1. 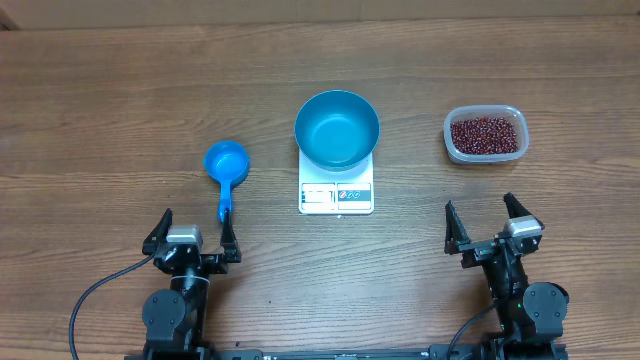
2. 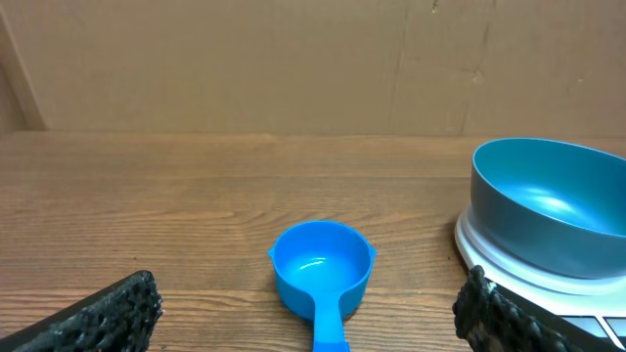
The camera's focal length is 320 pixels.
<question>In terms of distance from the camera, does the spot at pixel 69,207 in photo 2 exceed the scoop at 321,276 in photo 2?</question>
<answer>yep</answer>
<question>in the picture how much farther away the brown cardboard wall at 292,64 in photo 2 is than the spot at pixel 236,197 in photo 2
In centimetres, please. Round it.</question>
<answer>13</answer>
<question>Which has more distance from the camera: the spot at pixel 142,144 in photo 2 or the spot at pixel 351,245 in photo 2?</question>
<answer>spot at pixel 142,144 in photo 2</answer>
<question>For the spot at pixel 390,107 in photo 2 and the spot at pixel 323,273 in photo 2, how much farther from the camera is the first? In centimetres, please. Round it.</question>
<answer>29</answer>
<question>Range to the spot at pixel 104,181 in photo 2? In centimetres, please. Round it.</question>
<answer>46</answer>
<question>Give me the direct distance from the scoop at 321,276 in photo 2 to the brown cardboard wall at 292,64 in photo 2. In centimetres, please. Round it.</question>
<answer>39</answer>
